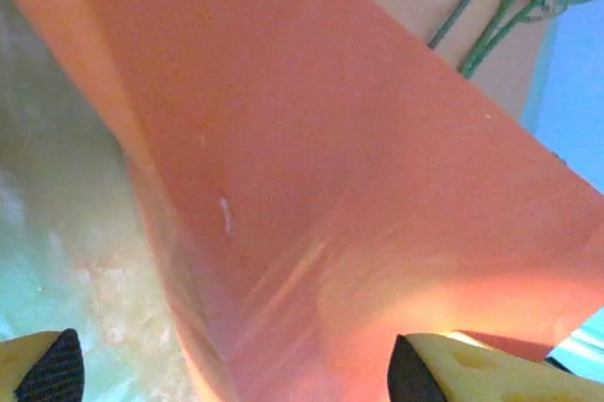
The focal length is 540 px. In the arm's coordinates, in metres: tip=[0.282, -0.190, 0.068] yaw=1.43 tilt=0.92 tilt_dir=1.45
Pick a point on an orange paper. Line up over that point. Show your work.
Orange paper: at (341, 201)
Spot straight below the gripper: (53, 220)
Gap right in the image: about 0.093 m
Gap up in the image: about -0.029 m, after correcting for the viewing angle (in raw pixels, the point is above the landing spot)
Image right, in the arm's axes = (cos(yaw), sin(yaw)) = (cos(1.43), sin(1.43)) = (0.140, 0.990)
Image up, in the arm's axes = (-sin(yaw), cos(yaw)) = (-0.990, 0.140)
Move = gap right * image right + gap up * image up = 0.093 * (0.140, 0.990) + (-0.029) * (-0.990, 0.140) = (0.042, 0.088) m
Target = tip + move = (0.282, -0.190) + (0.042, 0.088) = (0.324, -0.102) m
Distance to move = sqrt(0.042^2 + 0.088^2) = 0.098 m
Already lined up (within 0.02 m)? 0.098 >= 0.02, so no
